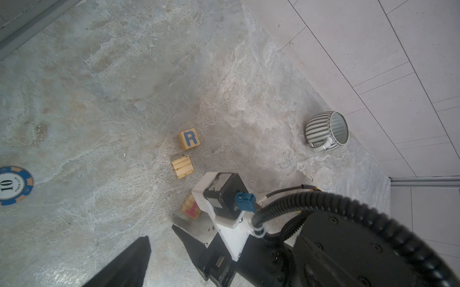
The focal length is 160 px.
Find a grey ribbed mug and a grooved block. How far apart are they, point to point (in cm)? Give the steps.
Grey ribbed mug: pixel (326, 129), depth ≈ 40.3 cm
Grooved block: pixel (182, 166), depth ≈ 27.0 cm
Offset across the image ≈ 33.7 cm
Depth offset = 40.3 - 27.0 = 13.3 cm
Total distance = sqrt(offset across the image^2 + depth offset^2) = sqrt(33.7^2 + 13.3^2) = 36.2 cm
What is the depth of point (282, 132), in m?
0.424
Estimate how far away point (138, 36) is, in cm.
28.0
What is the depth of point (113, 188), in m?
0.232
